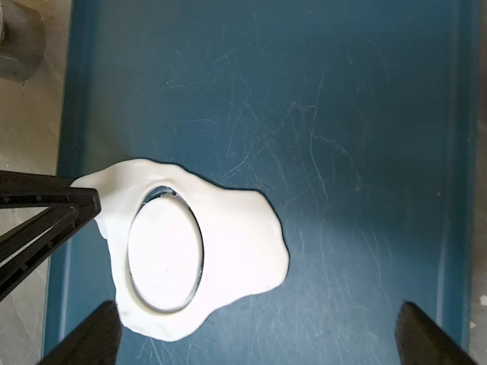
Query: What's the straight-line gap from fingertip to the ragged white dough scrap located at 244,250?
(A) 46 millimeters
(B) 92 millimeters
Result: (B) 92 millimeters
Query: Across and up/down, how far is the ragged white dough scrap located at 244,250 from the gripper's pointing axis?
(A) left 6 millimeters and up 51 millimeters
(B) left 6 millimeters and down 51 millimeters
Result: (B) left 6 millimeters and down 51 millimeters
